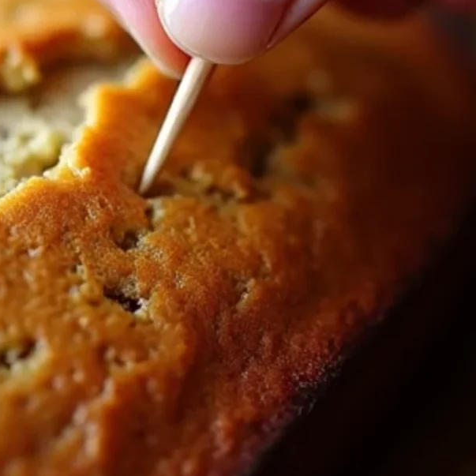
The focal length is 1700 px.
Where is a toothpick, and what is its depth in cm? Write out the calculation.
Position in the image: (176, 117)
Endpoints: (140, 193), (204, 61)
Apparent size = sqrt((204 - 140)^2 + (193 - 61)^2) = 147 px
Real size: about 1.5 cm
Depth = focal length * real size / apparent size = 1700 * 1.5 / 147 = 17.3 cm
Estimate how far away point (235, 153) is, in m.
0.189
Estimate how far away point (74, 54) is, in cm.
19.9
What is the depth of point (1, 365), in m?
0.160
